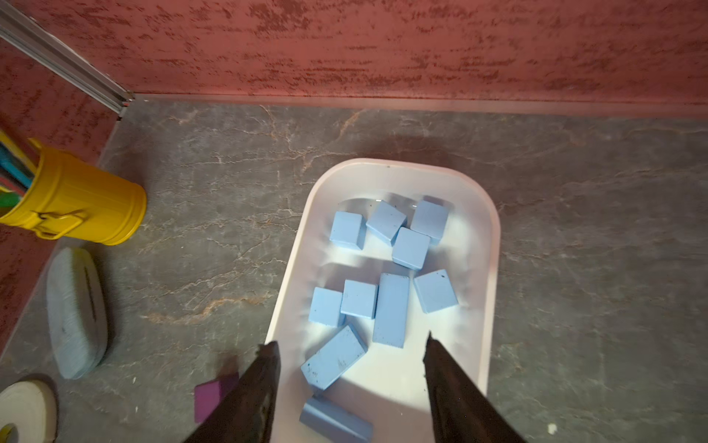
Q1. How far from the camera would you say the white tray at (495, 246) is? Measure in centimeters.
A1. 18.7 centimeters.

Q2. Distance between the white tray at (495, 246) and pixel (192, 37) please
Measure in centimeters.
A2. 41.2 centimeters.

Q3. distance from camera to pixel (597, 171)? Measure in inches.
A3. 9.6 inches.

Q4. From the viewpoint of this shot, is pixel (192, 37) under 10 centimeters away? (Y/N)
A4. N.

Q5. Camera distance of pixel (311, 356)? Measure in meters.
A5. 0.254 meters.

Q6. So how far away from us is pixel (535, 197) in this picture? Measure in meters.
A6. 0.251 meters.

